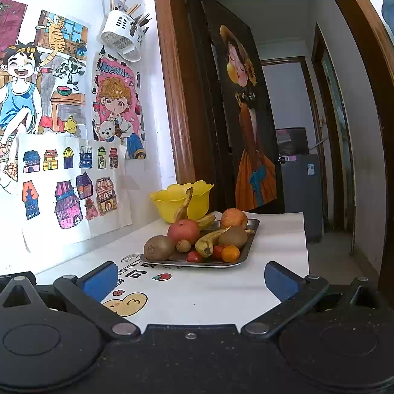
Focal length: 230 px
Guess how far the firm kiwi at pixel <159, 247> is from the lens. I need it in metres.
Approx. 0.40 m
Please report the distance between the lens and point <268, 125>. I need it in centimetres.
Approx. 153 cm
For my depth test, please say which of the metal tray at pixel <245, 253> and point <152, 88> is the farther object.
Point <152, 88>
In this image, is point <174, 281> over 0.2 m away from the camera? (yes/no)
Yes
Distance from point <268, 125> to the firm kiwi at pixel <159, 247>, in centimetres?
Approx. 141 cm
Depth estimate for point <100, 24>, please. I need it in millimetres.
Approx. 557 mm
